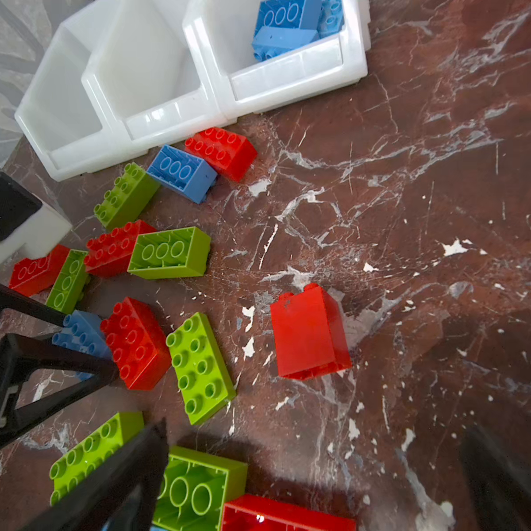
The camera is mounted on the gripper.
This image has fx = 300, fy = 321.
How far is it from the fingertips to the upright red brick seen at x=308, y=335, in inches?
2.5 inches
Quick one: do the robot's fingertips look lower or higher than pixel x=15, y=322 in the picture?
lower
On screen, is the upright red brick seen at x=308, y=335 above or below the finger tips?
above
